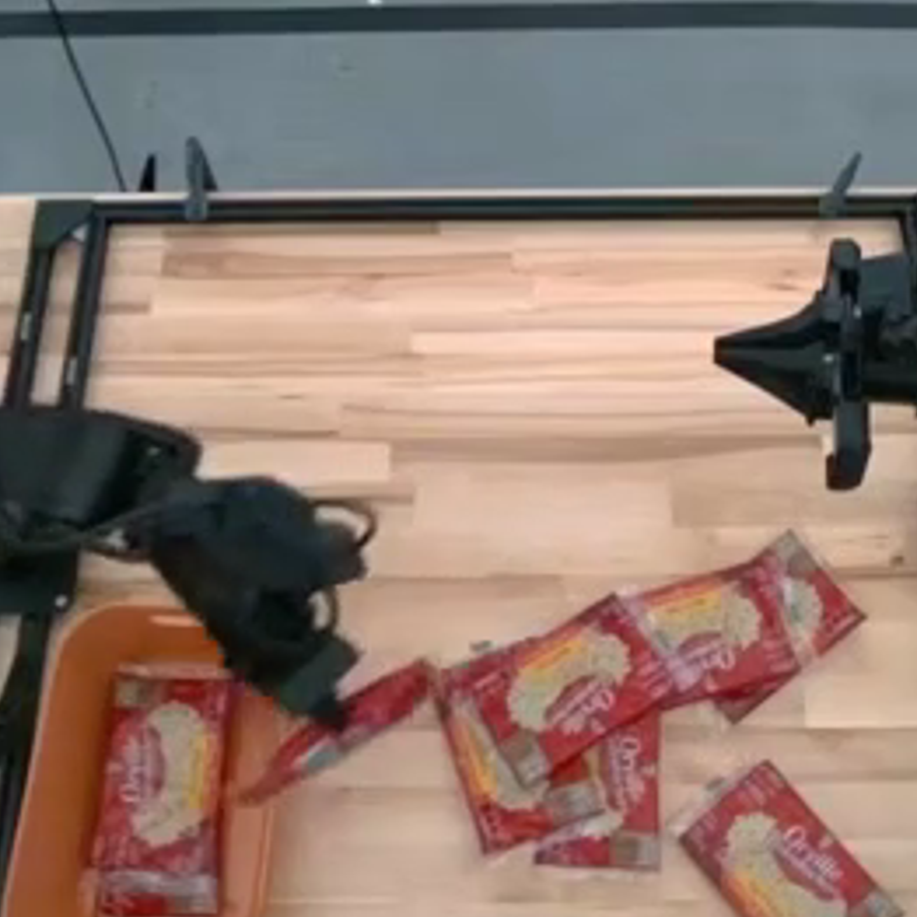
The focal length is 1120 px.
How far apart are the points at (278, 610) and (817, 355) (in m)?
0.382
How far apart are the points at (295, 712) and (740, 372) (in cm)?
36.1
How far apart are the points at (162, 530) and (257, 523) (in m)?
0.063
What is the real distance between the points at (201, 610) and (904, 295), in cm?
46.9
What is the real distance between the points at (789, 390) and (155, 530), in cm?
41.6
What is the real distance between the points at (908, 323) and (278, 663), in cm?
42.8
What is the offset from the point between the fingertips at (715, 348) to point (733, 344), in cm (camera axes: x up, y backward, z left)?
0.2, -0.1, -1.2
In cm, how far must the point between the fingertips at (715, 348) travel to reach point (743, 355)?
2.3
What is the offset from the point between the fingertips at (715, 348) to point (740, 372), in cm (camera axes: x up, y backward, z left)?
-1.7, 0.7, -1.5
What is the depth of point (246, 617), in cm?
69.7
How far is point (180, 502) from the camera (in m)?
0.627
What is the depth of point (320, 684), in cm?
65.3
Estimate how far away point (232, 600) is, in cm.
69.2
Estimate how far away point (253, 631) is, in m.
0.700
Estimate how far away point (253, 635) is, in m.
0.700
